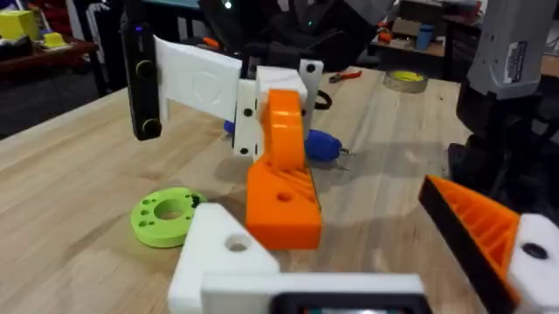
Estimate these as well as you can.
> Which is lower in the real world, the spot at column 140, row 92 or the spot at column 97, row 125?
spot at column 97, row 125
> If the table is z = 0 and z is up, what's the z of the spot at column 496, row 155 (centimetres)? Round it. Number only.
7
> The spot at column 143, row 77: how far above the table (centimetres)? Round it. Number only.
18
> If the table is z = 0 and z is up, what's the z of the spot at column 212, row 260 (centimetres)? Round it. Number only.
18
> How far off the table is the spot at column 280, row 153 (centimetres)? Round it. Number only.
18
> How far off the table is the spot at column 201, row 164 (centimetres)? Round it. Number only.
0
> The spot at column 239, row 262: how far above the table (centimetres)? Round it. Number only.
18
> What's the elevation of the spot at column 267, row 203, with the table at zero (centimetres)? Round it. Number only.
17
